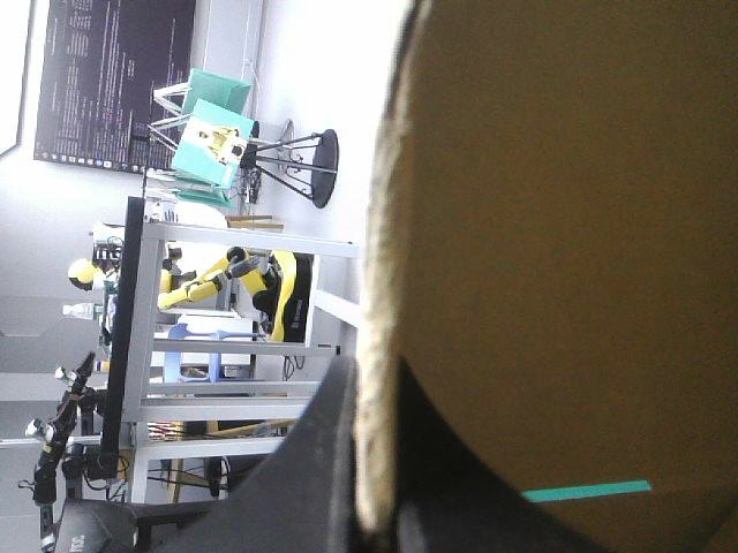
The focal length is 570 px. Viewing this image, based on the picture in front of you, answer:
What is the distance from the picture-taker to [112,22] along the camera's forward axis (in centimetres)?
480.1

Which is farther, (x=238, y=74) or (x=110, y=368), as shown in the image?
(x=238, y=74)

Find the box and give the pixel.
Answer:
(554, 230)

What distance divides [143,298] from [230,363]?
9.611 feet

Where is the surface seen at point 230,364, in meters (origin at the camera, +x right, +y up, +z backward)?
(-1.063, -0.923, -4.534)

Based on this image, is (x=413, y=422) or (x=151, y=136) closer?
(x=413, y=422)

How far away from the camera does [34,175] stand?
15.356 feet

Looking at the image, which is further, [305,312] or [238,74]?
[238,74]

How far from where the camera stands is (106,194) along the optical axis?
16.031ft

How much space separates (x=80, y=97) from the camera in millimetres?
4784

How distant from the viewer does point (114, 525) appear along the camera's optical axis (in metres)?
1.31

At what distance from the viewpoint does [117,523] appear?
1317mm

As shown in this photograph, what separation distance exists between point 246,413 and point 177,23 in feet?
13.86

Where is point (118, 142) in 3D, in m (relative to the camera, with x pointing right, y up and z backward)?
(-2.098, 0.910, -4.904)

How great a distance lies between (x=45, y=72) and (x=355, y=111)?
3.15 meters

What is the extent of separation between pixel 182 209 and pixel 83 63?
2264 mm

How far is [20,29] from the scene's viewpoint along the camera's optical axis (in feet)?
14.99

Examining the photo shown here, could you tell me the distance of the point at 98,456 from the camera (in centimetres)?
175.0
